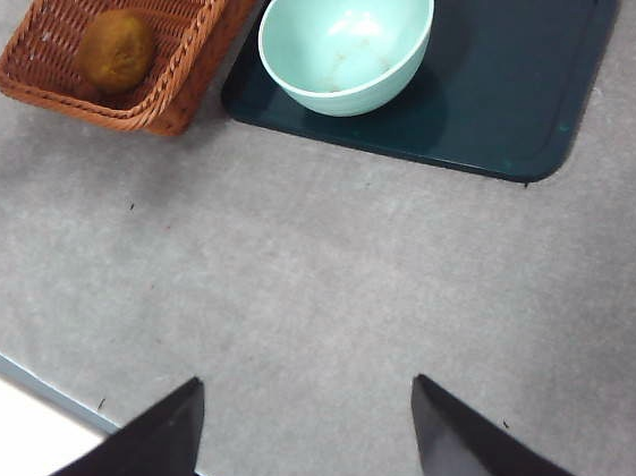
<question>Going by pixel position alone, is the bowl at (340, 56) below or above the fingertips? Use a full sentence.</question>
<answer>The bowl at (340, 56) appears above the fingertips in the picture.</answer>
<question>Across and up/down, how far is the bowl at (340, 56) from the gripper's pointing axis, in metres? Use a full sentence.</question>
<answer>The gripper should go 0.027 metres to the right and 0.083 metres up.</answer>
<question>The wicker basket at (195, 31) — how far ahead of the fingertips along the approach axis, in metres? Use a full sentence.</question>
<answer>Projected onto the approach axis, the distance from the fingertips to the wicker basket at (195, 31) comes to 0.314 metres.</answer>
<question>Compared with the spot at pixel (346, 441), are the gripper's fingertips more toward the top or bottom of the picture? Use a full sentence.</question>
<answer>The gripper's fingertips are closer to the top edge than the spot at pixel (346, 441).</answer>
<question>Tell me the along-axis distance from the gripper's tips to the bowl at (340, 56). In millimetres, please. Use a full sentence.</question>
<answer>To be level with the bowl at (340, 56), the gripper must still advance 326 millimetres.</answer>
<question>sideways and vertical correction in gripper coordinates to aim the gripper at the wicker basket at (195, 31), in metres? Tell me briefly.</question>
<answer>You'd move 0.082 metres to the left and 0.100 metres up.</answer>
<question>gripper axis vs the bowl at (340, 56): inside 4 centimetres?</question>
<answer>No.</answer>
